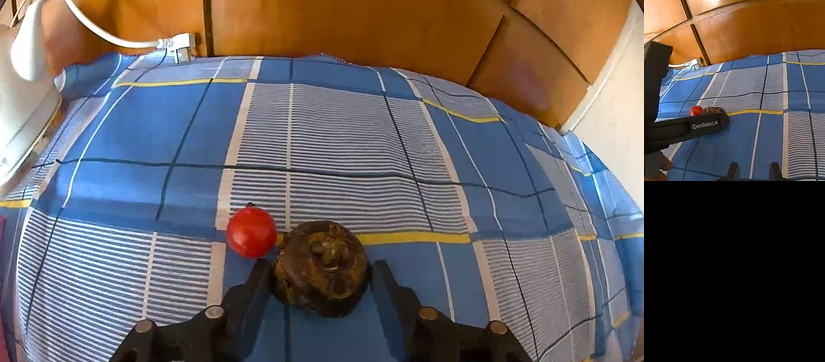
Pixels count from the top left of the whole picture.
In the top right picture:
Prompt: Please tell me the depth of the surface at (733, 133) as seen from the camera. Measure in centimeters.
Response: That's 21 centimeters.

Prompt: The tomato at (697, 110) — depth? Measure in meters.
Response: Depth: 0.25 meters.

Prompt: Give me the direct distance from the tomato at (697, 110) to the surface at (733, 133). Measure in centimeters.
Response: About 8 centimeters.

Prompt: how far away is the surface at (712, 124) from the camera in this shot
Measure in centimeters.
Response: Roughly 14 centimeters.

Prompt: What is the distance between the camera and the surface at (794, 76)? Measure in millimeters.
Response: 285 millimeters from the camera.

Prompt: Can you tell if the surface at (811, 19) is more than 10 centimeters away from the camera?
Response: Yes

